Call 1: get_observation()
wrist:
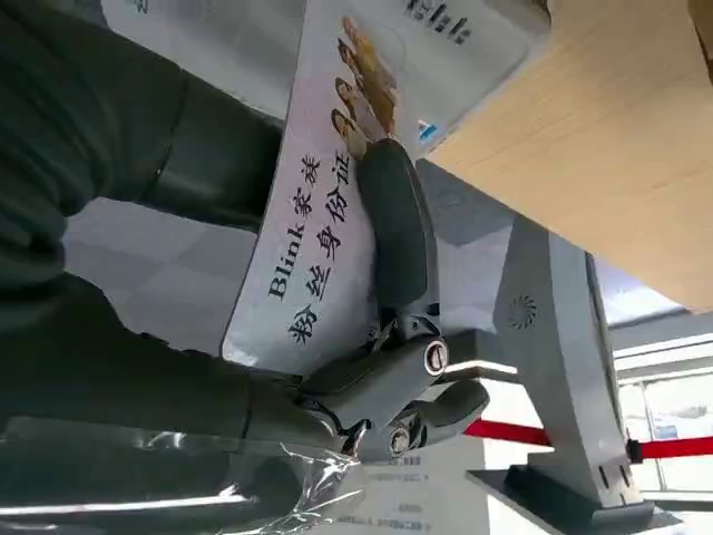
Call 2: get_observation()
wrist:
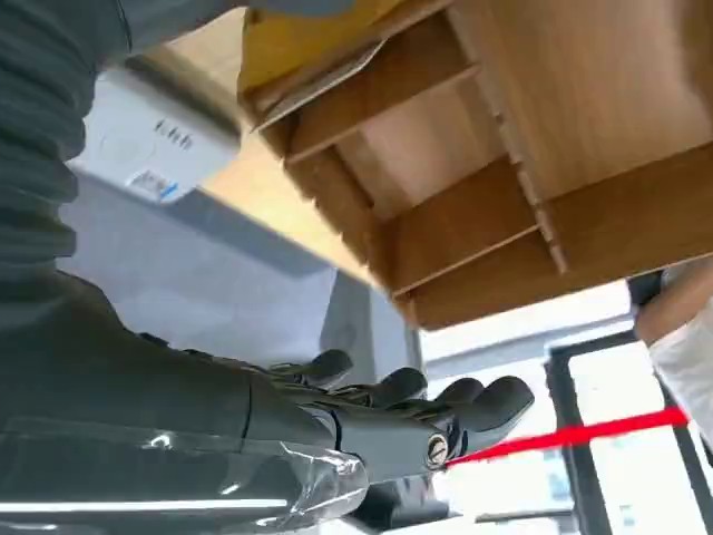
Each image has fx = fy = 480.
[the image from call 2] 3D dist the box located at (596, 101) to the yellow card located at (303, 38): 15 centimeters
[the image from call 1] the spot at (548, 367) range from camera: 117 centimeters
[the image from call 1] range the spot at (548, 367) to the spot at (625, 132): 106 centimeters
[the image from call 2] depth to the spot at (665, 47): 22 centimeters
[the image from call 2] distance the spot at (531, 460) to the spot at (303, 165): 404 centimeters
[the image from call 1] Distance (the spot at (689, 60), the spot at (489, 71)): 10 centimeters
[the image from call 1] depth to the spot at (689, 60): 19 centimeters
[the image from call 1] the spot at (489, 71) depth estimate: 16 centimeters
